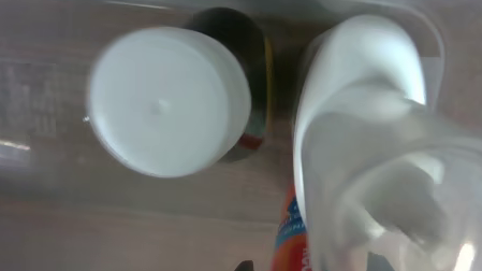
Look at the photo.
Quick check: is the white cap near (x=169, y=98) less than 5.9 centimetres wide? True or false? True
Which way does the white cap near (x=169, y=98) need to move relative to the camera to reach the container near (x=99, y=250), farther or closer? Farther
Which way, up or down in the image, would the container near (x=99, y=250) have to slide to end up at the white cap near (x=169, y=98)? Up
